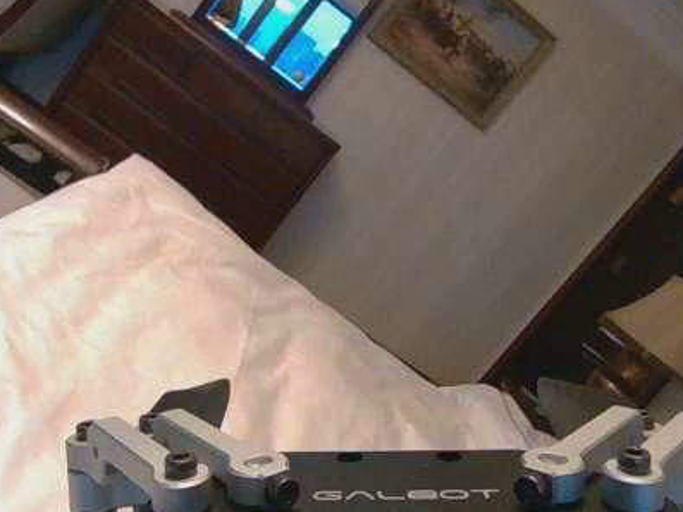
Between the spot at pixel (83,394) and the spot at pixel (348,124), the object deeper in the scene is the spot at pixel (348,124).
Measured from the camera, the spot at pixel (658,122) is 3.60 m away.
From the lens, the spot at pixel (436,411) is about 1.61 m away.
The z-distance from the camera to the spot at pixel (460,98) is 3.48 m.
